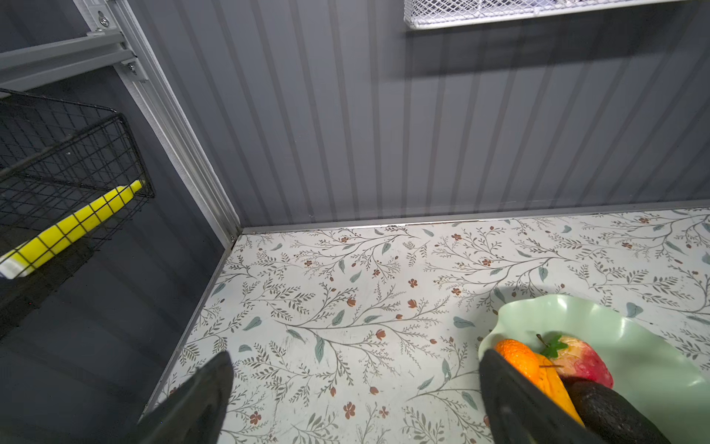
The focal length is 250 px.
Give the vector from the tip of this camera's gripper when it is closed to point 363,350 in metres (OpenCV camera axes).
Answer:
(0.013, 0.134, 0.289)

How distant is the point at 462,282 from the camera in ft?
1.467

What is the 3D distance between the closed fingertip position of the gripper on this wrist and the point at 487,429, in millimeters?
322

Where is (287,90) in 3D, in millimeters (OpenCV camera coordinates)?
(-121, -217, 440)

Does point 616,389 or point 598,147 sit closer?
point 616,389

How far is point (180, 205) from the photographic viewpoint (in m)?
0.500

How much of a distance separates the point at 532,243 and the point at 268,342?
51.8 cm

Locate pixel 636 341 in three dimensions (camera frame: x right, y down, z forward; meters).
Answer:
(0.342, 0.136, 0.302)

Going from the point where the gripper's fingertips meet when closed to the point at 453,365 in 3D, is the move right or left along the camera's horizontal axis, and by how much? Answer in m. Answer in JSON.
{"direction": "right", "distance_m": 0.140}

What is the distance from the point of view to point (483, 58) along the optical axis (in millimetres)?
400

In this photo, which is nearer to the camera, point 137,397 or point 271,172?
point 137,397

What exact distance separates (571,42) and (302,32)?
1.361ft

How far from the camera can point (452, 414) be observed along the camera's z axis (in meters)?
0.316

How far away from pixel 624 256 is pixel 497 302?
259 mm

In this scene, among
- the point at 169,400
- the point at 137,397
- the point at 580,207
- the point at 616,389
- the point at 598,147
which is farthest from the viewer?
the point at 580,207

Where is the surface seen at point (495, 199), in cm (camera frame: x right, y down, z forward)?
(32.2, -4.7, 57.2)

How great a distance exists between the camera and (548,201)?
1.871 feet

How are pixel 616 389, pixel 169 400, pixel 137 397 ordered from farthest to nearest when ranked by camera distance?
pixel 137 397 > pixel 616 389 > pixel 169 400

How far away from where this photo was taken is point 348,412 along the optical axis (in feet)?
1.080

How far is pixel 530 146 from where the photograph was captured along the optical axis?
48.8 cm

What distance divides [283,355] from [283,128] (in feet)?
1.240

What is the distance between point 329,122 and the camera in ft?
1.552

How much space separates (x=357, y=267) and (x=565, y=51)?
47.7 centimetres

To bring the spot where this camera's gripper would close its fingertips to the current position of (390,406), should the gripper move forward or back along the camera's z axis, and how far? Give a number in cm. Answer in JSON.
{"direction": "forward", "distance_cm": 23.6}

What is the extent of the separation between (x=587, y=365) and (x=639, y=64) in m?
0.444

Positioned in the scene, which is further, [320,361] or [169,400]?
[320,361]

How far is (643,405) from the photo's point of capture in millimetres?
293
